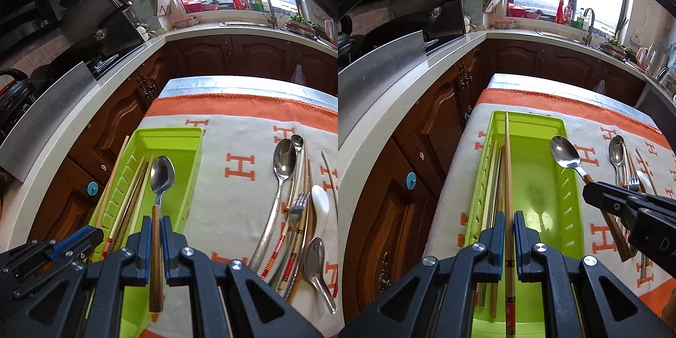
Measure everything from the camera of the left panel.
1. Relative to the camera, is the spot at pixel column 63, row 179 nearer than the spot at pixel column 48, row 159?
nope
2. Relative to the camera, is the spot at pixel column 137, row 234 nearer than the patterned orange-and-cream cloth located at column 241, row 145?
yep
3. Relative to the camera, is the large steel spoon located at column 282, row 161 nearer than the spot at pixel column 142, row 94?
yep
4. Relative to the camera, is the spot at pixel column 121, row 273 nearer than the spot at pixel column 163, row 62?
yep
5. How far does the camera sit from the spot at pixel column 280, row 112, in centimetres? A rough figure will do.
around 26 centimeters
6. Length of the straight line joining the patterned orange-and-cream cloth located at column 241, row 145 and the large steel spoon located at column 282, row 161, in centimetres? A rough figure will do.
around 8 centimeters
7. what is distance between the spot at pixel column 48, row 159 and the spot at pixel column 280, row 112
Answer in centimetres. A rough figure will do.
around 48 centimeters
